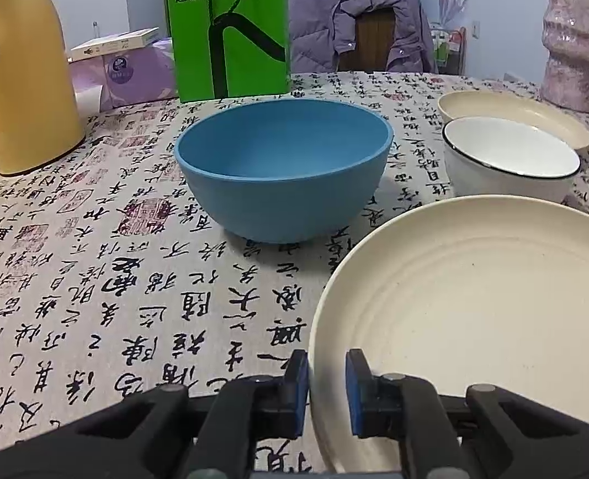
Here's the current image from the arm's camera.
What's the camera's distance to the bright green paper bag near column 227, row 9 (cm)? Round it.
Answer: 55 cm
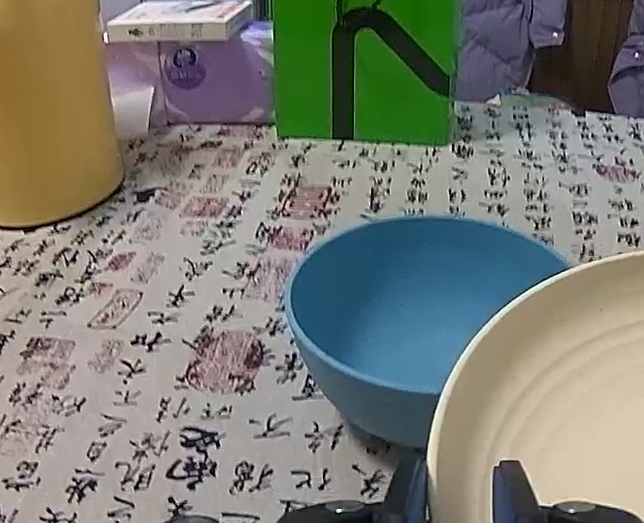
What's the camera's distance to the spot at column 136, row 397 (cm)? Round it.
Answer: 40 cm
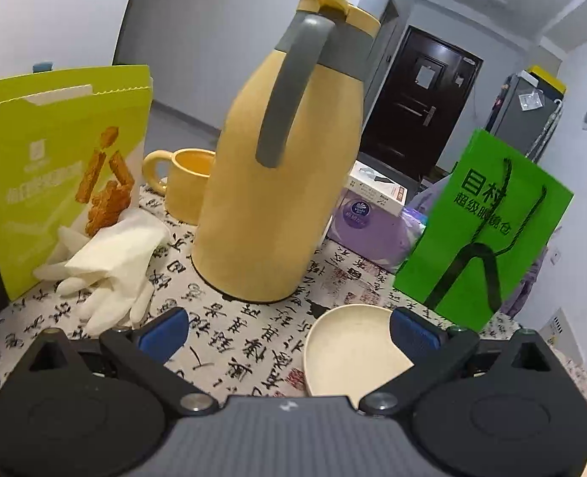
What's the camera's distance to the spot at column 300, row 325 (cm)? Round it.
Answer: 35 cm
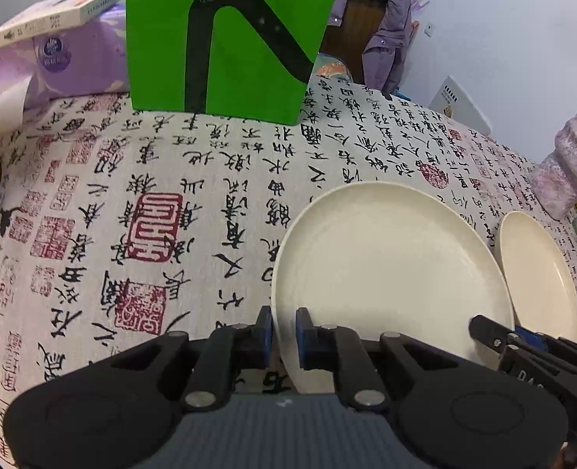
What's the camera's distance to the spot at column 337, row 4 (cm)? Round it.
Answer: 66 cm
